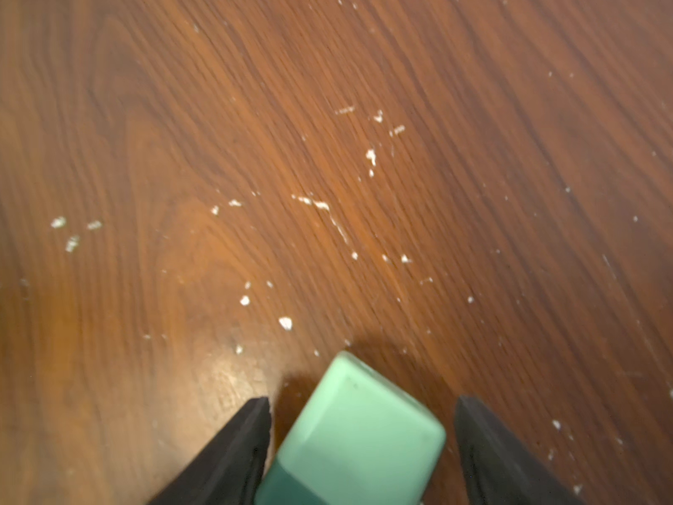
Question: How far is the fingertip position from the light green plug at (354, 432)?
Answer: 16 millimeters

